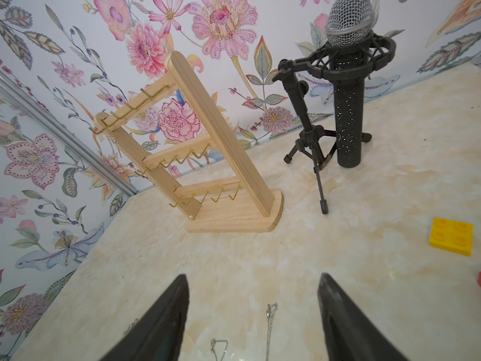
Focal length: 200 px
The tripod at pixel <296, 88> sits 10 inches from the gripper's fingertips.
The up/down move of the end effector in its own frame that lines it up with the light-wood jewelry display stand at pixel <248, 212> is 6 inches down.
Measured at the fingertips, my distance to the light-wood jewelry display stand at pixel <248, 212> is 12 inches.
